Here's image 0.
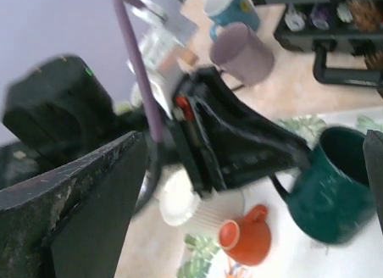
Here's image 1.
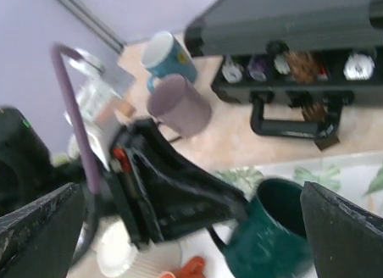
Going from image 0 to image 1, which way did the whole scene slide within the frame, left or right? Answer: Left.
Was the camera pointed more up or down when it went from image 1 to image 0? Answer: Down.
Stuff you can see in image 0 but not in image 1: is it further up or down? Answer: Down.
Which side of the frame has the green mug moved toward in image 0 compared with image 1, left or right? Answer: Right.
